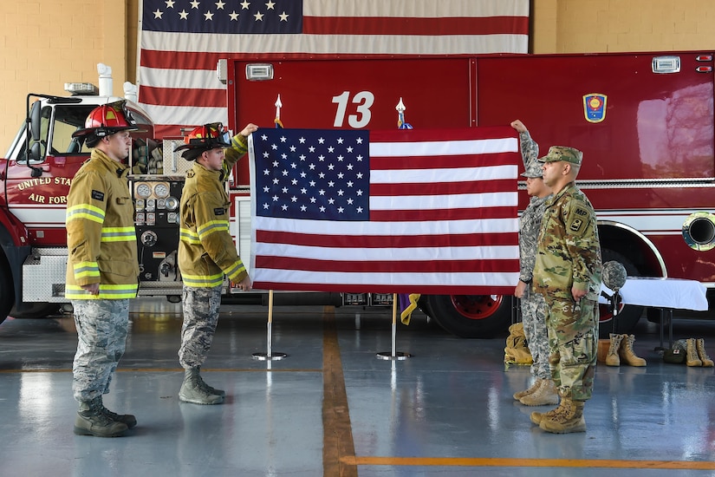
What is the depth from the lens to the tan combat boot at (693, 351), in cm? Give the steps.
Edge pixels: (694, 338), (694, 367)
True span parallel to the image plane ≈ 27.5 cm
Span in pixels = 367 - 338 = 29 px
Focal length ≈ 790 px
Distance = focal length * true span / span in pixels = 790 * 27.5 / 29 = 749.1 cm
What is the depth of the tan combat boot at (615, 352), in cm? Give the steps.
Edge pixels: (616, 333), (612, 366)
True span parallel to the image plane ≈ 31.7 cm
Span in pixels = sqrt((616 - 612)^2 + (366 - 333)^2) = 33 px
Distance = focal length * true span / span in pixels = 790 * 31.7 / 33 = 758.9 cm
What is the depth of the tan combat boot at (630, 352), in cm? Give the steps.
Edge pixels: (623, 334), (639, 367)
True span parallel to the image plane ≈ 35.2 cm
Span in pixels = sqrt((639 - 623)^2 + (367 - 334)^2) = 37 px
Distance = focal length * true span / span in pixels = 790 * 35.2 / 37 = 751.6 cm
